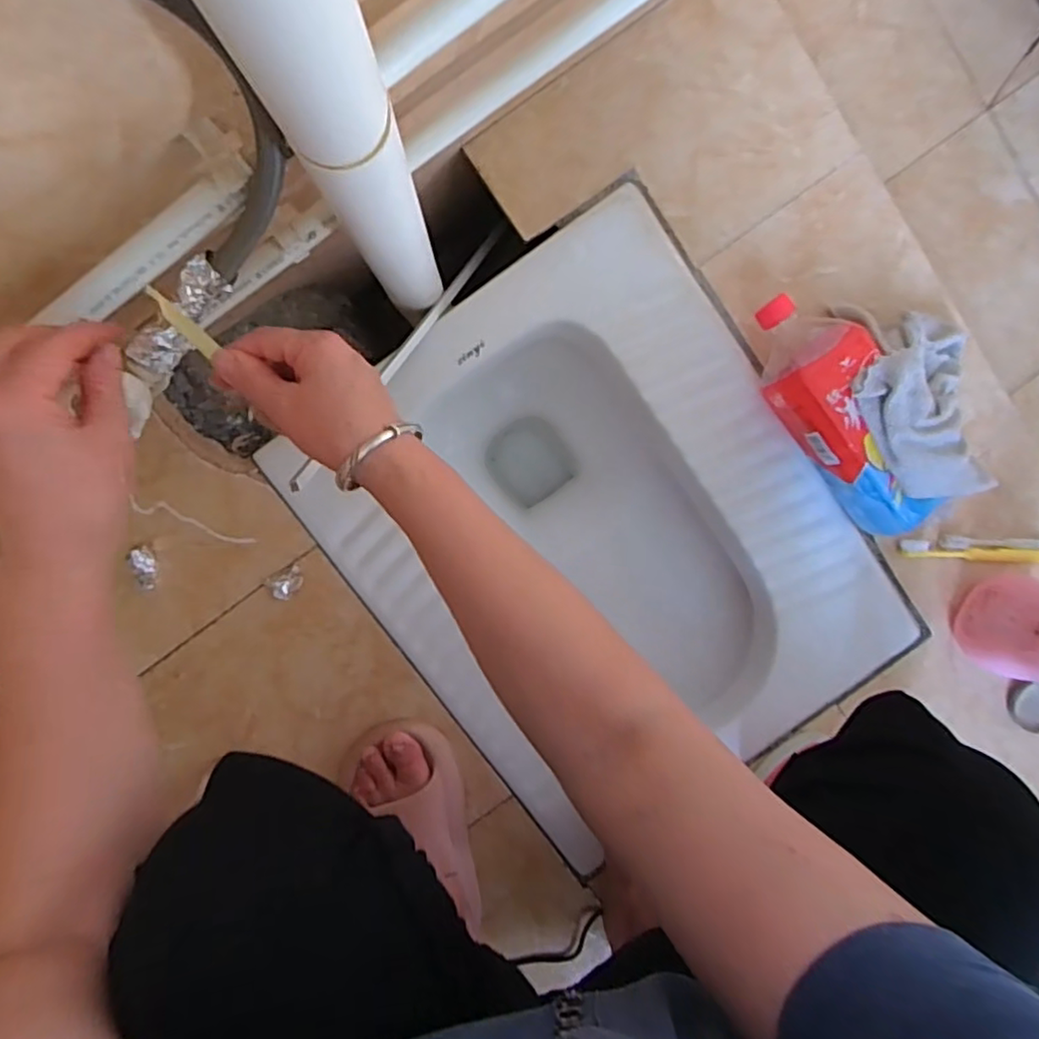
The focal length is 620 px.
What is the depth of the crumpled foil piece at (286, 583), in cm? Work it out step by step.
Edges: (269, 595), (302, 573)
Real size ≈ 3.4 cm
Size in the image = √((302 - 269)² + (595 - 573)²) = 40 px
Distance from the camera = focal length · real size / size in the image = 620 · 3.4 / 40 = 52.7 cm
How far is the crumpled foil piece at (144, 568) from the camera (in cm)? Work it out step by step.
Edges: (135, 547), (152, 588)
Real size ≈ 3.8 cm
Size in the image = √((152 - 135)² + (588 - 547)²) = 44 px
Distance from the camera = focal length · real size / size in the image = 620 · 3.8 / 44 = 53.5 cm
